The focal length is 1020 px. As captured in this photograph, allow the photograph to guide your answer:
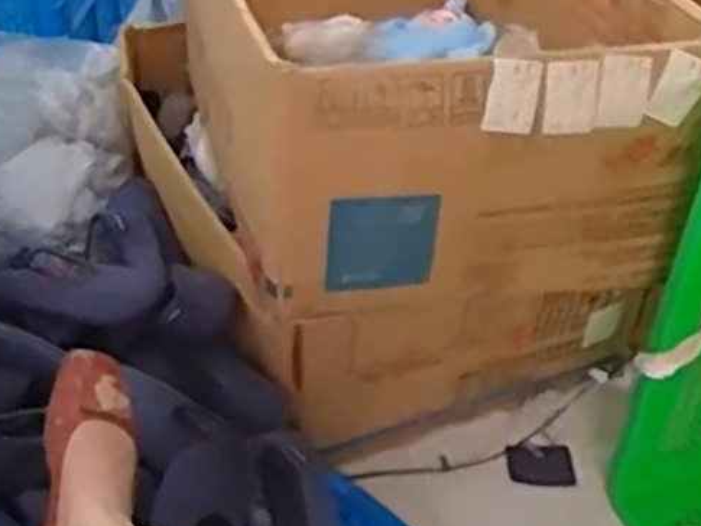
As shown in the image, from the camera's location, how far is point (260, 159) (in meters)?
1.01

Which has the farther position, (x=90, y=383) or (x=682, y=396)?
(x=682, y=396)

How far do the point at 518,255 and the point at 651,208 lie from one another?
145mm

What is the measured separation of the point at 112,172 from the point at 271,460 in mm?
615

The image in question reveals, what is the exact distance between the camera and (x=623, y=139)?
3.426ft

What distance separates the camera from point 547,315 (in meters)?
1.30

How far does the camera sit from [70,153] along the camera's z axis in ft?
4.96

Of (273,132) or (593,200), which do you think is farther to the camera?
(593,200)

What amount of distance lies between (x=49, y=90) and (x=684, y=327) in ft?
3.23

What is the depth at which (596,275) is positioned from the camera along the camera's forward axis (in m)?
1.15

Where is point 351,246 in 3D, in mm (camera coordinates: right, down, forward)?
(1, -18, 1044)

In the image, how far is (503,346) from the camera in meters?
1.31

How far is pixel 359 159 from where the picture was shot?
977 mm

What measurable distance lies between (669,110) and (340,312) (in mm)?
389

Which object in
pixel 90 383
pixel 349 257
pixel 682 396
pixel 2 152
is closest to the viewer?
pixel 90 383

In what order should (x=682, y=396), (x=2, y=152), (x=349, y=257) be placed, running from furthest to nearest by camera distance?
(x=2, y=152) > (x=682, y=396) > (x=349, y=257)

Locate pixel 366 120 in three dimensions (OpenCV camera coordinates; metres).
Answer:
(0.015, -0.133, 0.952)

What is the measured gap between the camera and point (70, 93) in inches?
61.22

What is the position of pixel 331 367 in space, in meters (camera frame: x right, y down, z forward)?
(-0.023, 0.118, 1.180)

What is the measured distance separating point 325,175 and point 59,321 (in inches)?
17.49

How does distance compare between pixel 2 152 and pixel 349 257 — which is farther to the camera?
pixel 2 152

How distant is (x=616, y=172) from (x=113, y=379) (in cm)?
54.2

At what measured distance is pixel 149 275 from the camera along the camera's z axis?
1.29 meters
